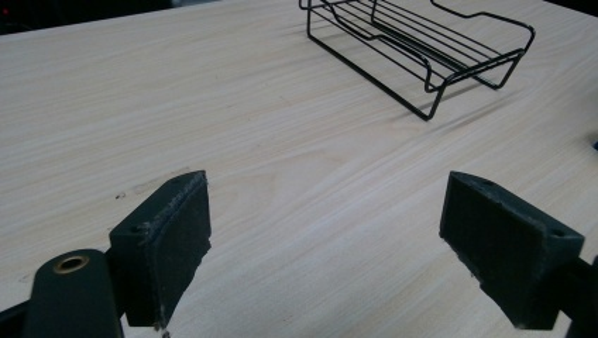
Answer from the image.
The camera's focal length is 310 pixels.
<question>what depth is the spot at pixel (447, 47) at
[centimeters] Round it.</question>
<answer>37 centimeters or so.</answer>
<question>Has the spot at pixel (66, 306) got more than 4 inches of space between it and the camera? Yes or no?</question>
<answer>no</answer>
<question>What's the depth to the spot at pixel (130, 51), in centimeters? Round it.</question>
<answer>Close to 34 centimeters.</answer>
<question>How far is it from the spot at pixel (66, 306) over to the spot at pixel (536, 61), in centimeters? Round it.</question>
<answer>About 47 centimeters apart.</answer>
